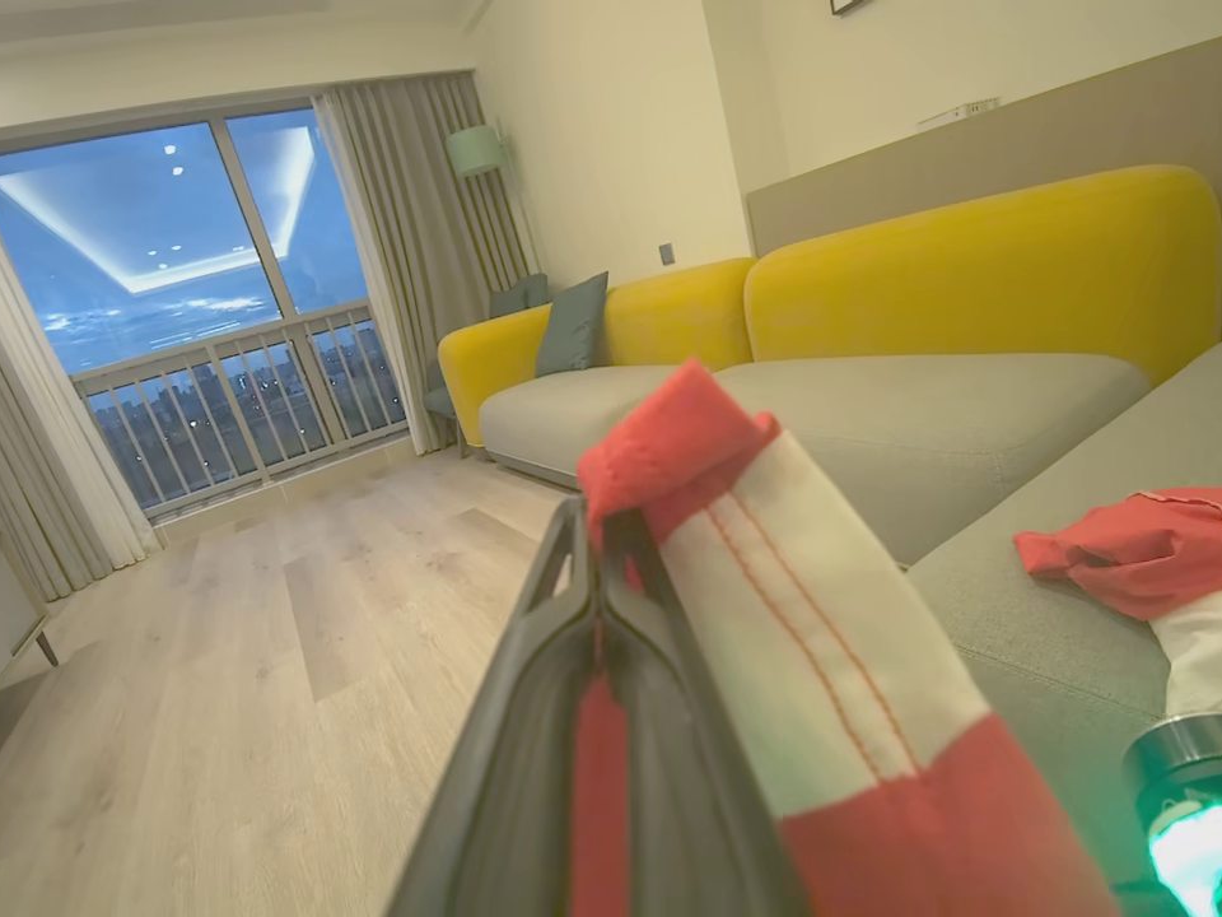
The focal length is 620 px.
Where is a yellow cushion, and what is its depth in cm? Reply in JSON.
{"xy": [1069, 265], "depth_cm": 128.7}
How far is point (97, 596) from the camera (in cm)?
267.9
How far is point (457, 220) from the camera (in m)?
3.88
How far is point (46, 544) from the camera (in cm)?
280.6
